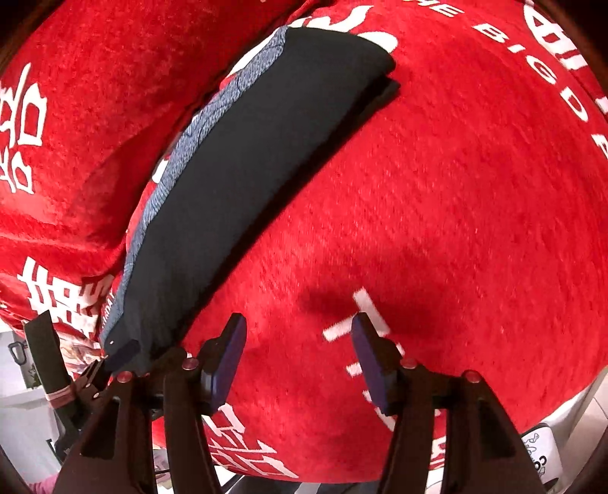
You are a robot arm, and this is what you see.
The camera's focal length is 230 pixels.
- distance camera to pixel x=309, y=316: 15 centimeters
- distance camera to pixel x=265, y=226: 17 centimeters
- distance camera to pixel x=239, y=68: 20 centimeters
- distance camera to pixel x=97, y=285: 43 centimeters
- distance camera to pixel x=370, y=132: 13 centimeters
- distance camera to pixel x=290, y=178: 15 centimeters
